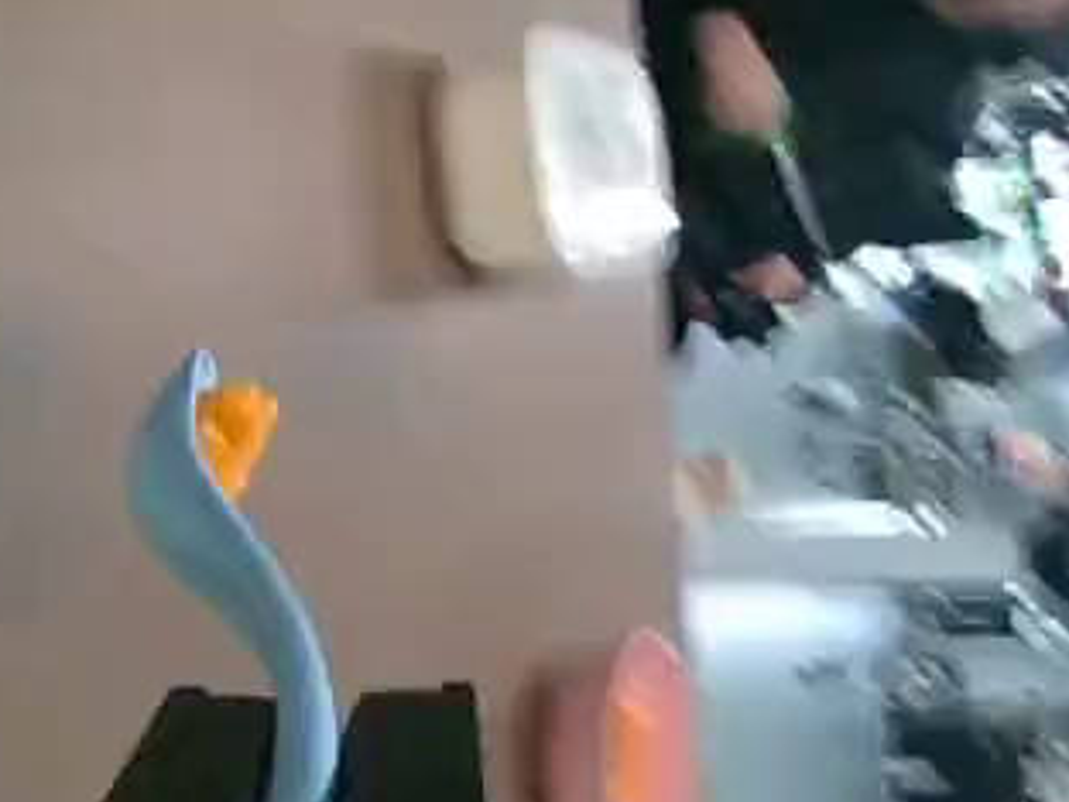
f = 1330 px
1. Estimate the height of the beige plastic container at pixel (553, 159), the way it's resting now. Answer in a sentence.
Its top is 6.4 cm up.
